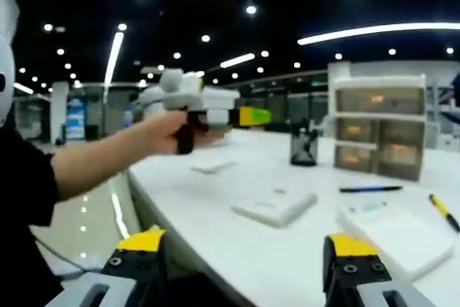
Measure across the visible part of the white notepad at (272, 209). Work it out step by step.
Real size ≈ 10.2 cm
Endpoints: (232, 209), (306, 209)
Size in pixels = 306 - 232 = 74 px
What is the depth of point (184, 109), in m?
0.33
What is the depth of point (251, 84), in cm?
581.4
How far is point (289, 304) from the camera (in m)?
0.11
